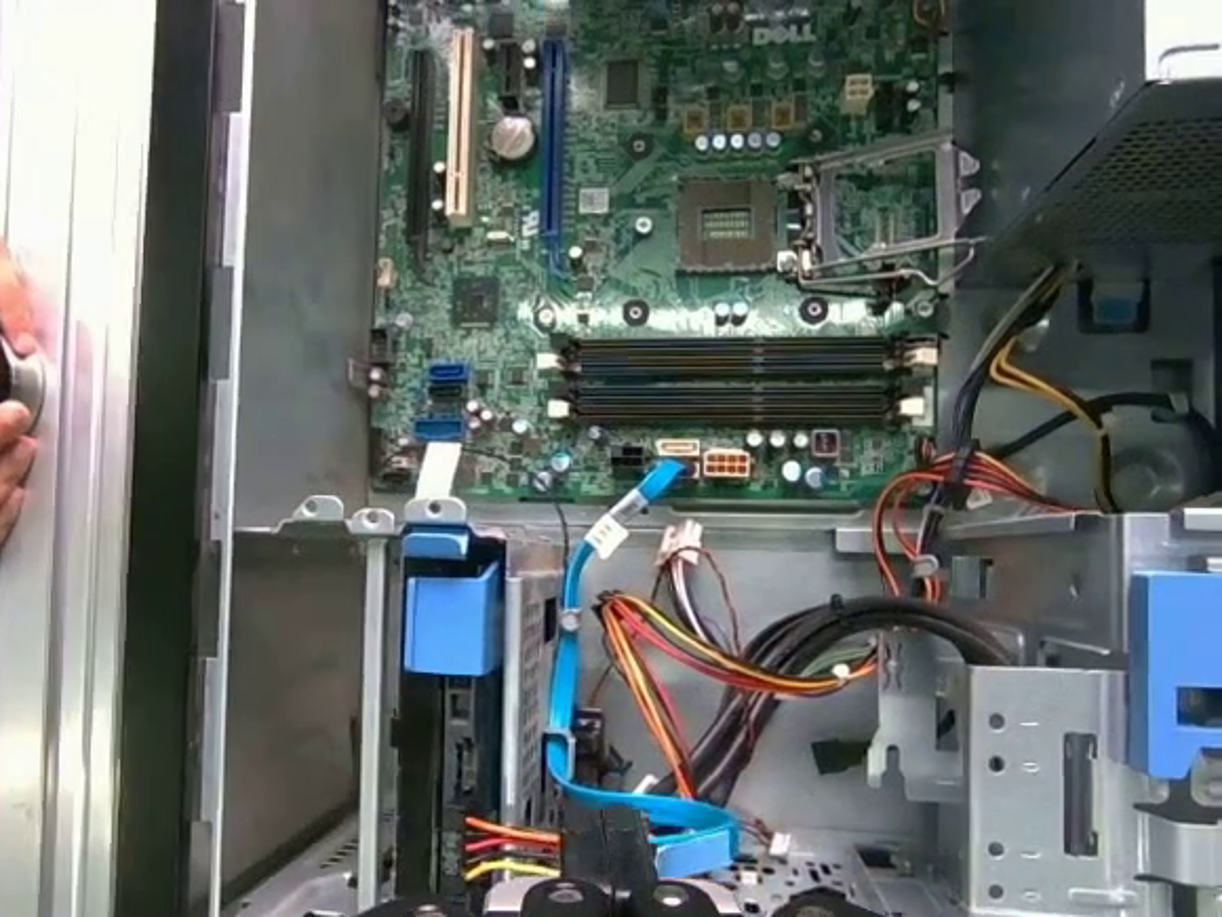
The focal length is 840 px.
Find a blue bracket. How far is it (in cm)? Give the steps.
Pixel: (1172, 606)
Edge pixels: (1175, 572), (1175, 778)
Apparent size = 778 - 572 = 206 px
Real size ≈ 4.6 cm
Distance = focal length · real size / apparent size = 840 · 4.6 / 206 = 18.8 cm
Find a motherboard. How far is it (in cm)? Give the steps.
Pixel: (662, 237)
Edge pixels: (381, 242), (945, 254)
Apparent size = √((945 - 381)² + (254 - 242)²) = 564 px
Real size ≈ 24.1 cm
Distance = focal length · real size / apparent size = 840 · 24.1 / 564 = 35.9 cm
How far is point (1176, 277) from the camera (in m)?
0.334
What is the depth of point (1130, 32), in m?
0.209
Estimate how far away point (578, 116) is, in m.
0.372
